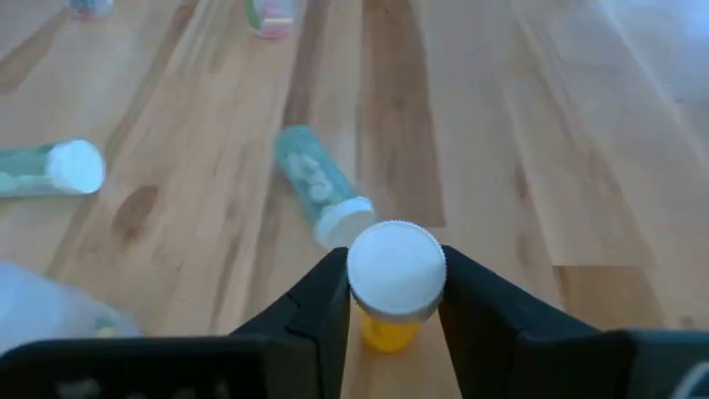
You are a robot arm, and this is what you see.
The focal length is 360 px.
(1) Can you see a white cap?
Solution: Yes.
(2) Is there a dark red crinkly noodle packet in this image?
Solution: No.
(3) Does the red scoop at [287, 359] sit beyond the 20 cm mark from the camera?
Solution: Not in the image.
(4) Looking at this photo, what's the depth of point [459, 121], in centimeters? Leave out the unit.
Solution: 20.5
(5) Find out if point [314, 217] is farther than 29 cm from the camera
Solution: No.
